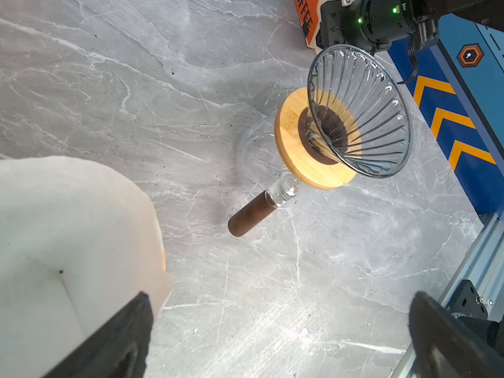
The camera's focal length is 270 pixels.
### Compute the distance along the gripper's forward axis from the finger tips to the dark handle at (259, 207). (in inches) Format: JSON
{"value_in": 5.8}

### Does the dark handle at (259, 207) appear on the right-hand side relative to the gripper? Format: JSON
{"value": false}

